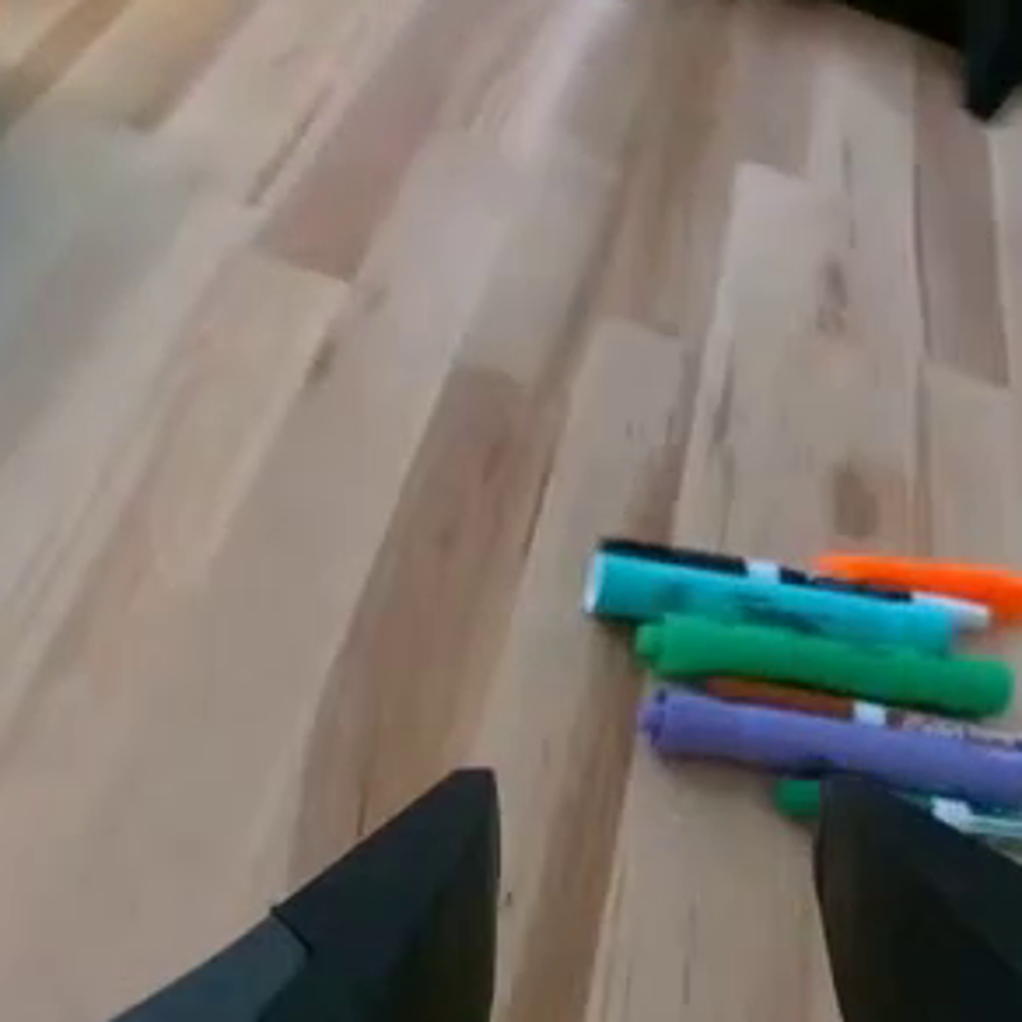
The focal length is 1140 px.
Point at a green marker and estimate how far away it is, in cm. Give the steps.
Location: (687, 645)
Opposite edges: (637, 641), (1008, 690)
Apparent size = √((1008 - 637)² + (690 - 641)²) = 374 px
True size ≈ 12.1 cm
Distance = focal length · true size / apparent size = 1140 · 12.1 / 374 = 36.9 cm
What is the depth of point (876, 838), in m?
0.090
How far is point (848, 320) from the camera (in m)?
0.478
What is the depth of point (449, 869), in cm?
8.2
